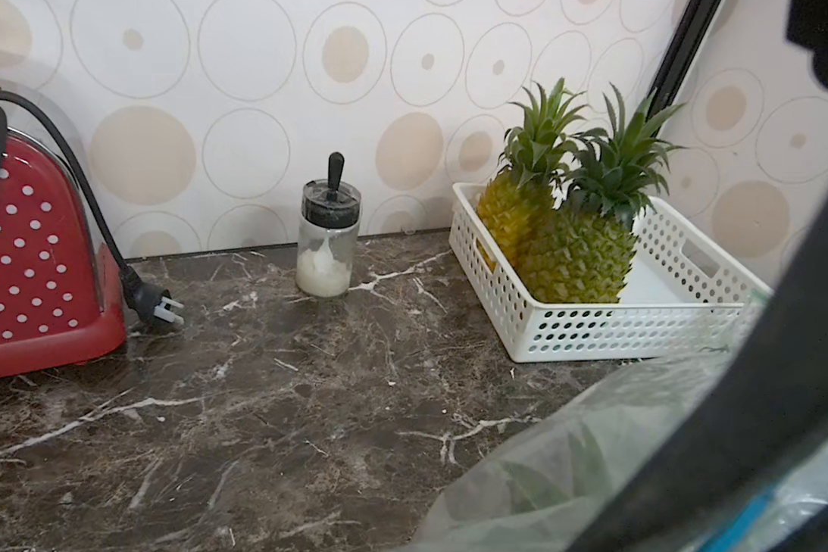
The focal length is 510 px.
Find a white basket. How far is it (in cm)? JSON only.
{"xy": [578, 332], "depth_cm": 53.7}
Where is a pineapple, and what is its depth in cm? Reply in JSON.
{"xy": [573, 265], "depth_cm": 52.9}
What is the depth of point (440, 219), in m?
0.802
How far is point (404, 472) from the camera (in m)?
0.425
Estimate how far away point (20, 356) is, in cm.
40.8
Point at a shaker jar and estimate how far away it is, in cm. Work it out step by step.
Location: (330, 199)
Edges: (322, 297), (335, 151)
Size in pixels = √((335 - 322)² + (297 - 151)²) = 147 px
True size ≈ 15.2 cm
Distance = focal length × true size / size in pixels = 510 × 15.2 / 147 = 52.7 cm
